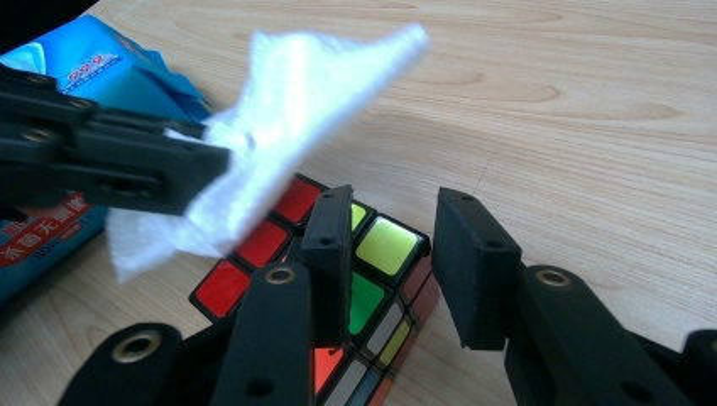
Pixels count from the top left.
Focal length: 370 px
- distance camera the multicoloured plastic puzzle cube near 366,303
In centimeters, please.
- 8.9cm
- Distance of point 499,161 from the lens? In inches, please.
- 7.0in
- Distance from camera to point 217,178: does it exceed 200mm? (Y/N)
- N
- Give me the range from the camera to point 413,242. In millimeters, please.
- 95mm
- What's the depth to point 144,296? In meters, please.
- 0.191m
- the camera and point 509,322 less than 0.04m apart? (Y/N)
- N
